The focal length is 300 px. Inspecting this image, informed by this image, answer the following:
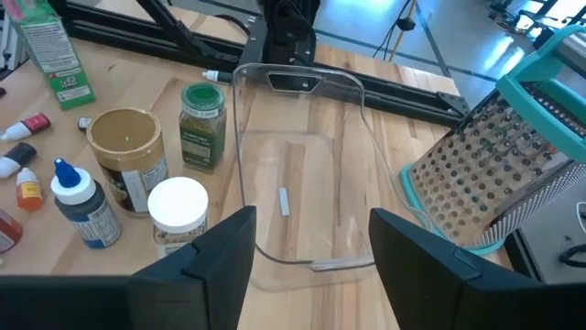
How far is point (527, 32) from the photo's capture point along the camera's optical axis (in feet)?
12.189

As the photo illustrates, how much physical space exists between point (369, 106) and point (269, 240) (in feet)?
1.073

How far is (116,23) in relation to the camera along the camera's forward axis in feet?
1.679

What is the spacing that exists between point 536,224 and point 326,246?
190.0cm

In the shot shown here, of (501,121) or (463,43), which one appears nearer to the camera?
(501,121)

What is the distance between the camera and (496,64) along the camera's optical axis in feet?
9.738

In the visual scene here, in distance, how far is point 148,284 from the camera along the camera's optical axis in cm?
4.0

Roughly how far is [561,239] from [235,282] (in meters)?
2.203

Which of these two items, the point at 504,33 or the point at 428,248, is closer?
the point at 428,248

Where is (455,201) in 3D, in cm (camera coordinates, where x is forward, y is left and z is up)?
(36.4, -20.3, -4.2)

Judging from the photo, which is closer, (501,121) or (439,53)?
(501,121)

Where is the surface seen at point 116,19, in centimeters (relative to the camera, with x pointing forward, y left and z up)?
(51.0, 30.2, 25.4)

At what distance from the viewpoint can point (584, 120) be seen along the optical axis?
0.293 meters

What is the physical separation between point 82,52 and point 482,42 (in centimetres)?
388.0

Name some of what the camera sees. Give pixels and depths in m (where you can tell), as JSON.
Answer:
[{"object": "clear plastic tray", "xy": [298, 165]}, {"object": "teal-handled metal grater", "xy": [495, 174], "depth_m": 0.319}]

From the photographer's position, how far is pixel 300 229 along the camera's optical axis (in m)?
0.360

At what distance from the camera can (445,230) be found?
0.382m

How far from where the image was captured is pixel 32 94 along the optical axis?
39.9 cm
